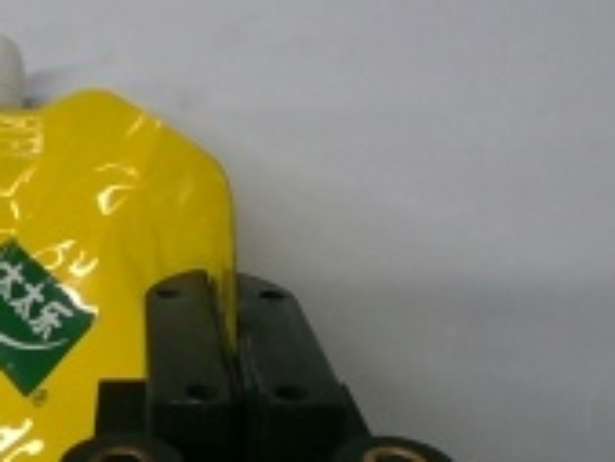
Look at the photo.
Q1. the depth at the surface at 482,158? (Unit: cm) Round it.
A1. roughly 14 cm

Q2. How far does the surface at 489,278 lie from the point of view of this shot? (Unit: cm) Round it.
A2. roughly 13 cm

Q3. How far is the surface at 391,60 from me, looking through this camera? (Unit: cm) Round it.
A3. roughly 16 cm

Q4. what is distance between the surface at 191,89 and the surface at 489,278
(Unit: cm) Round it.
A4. roughly 8 cm

